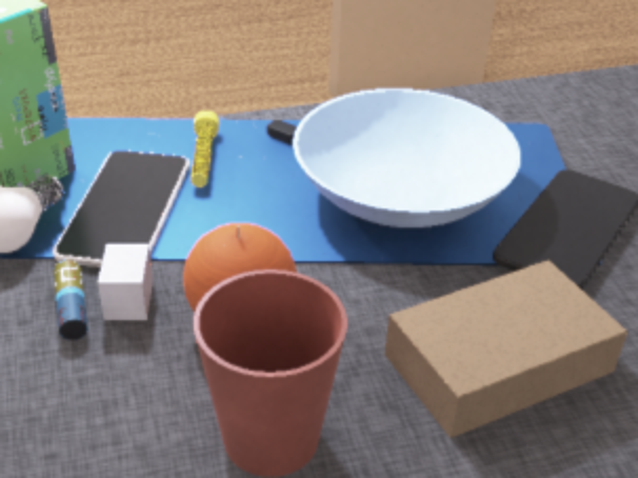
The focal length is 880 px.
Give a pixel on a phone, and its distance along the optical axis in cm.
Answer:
(569, 226), 75.1 cm

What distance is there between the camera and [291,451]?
0.536m

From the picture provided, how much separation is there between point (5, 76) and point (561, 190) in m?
0.484

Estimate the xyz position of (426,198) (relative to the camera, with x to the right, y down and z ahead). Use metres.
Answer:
(0.094, -0.035, 0.783)

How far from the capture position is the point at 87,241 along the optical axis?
71.5cm

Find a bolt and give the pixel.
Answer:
(205, 146)

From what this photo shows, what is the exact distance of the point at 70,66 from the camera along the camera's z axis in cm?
257.3

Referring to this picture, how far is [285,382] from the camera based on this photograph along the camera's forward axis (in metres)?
0.481

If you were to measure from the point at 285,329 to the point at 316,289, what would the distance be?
0.143ft

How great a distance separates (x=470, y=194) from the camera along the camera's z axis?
30.64 inches

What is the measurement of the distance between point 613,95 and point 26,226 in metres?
0.619

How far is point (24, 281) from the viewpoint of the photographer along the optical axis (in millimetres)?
690

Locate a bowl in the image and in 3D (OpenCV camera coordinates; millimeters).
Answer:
(407, 156), at (83, -77, 833)

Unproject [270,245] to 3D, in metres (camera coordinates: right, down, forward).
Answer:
(-0.034, 0.005, 0.622)

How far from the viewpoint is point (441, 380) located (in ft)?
1.876

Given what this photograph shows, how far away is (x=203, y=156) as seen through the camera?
31.41 inches

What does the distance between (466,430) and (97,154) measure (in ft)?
1.459
